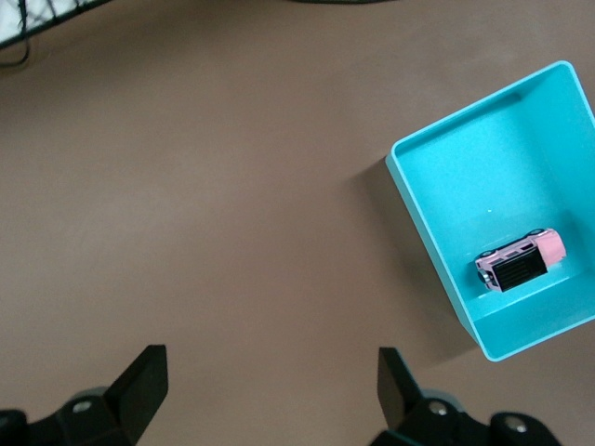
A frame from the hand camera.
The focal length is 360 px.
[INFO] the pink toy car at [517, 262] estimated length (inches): 5
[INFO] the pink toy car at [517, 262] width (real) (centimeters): 6
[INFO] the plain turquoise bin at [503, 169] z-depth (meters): 0.55
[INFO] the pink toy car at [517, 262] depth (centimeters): 51
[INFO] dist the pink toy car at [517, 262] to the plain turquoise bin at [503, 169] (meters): 0.14
